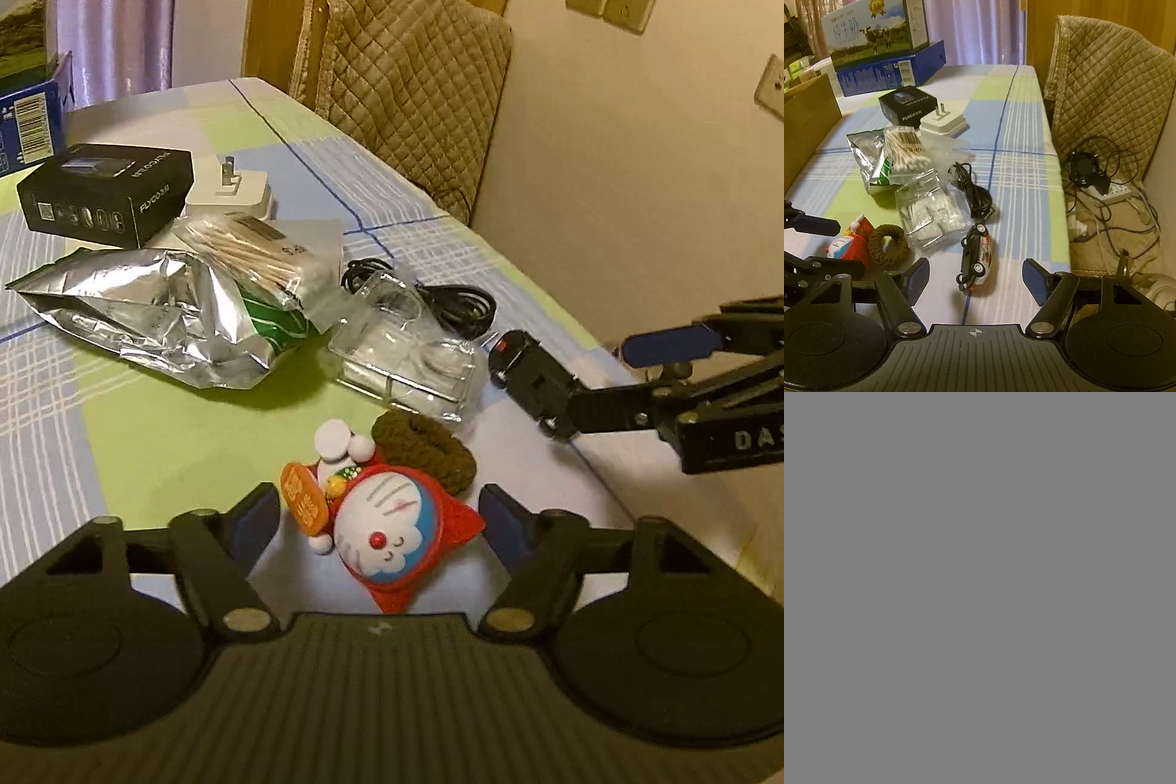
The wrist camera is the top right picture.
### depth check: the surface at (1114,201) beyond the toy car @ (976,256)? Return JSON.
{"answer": true}

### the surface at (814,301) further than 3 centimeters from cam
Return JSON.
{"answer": true}

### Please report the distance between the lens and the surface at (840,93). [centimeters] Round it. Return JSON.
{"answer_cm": 57}

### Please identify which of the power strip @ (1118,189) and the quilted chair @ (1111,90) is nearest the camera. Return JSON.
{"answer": "quilted chair"}

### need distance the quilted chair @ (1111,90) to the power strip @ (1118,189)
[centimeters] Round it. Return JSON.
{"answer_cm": 32}

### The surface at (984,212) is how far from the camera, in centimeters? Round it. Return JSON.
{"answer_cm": 23}

